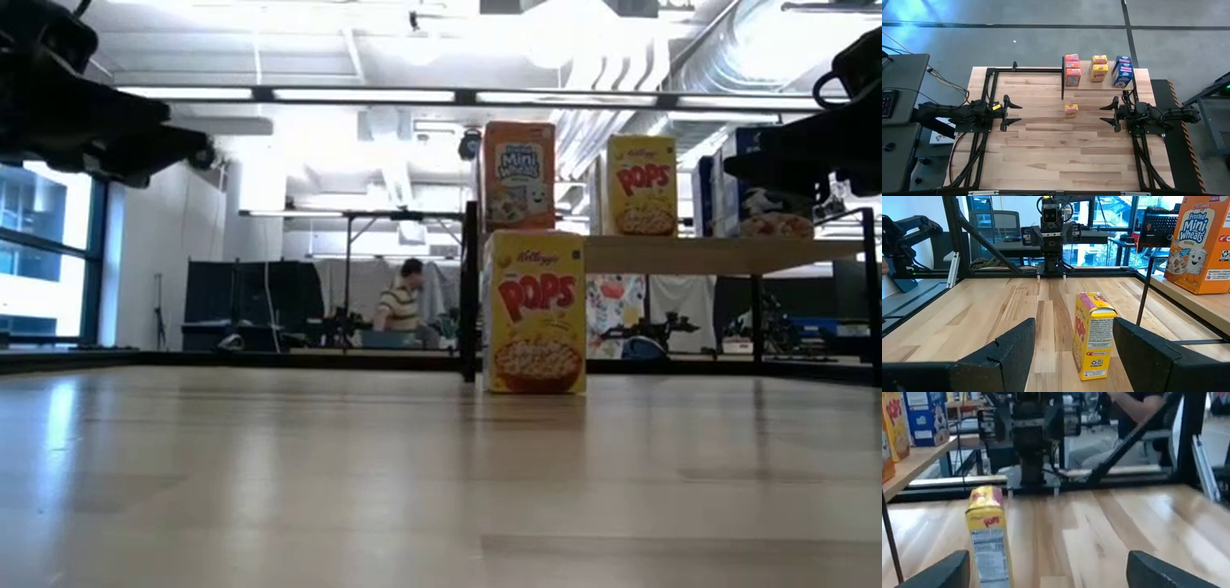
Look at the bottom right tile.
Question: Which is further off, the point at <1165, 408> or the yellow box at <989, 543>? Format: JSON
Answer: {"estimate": "point at <1165, 408>"}

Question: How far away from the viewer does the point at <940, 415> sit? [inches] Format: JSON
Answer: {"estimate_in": 23.7}

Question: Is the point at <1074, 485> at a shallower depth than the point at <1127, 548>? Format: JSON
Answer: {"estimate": false}

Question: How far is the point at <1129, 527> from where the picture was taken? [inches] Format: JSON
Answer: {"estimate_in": 22.2}

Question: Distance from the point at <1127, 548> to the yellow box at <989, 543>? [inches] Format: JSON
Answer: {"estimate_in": 9.6}

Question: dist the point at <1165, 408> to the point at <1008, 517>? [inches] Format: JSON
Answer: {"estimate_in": 16.7}

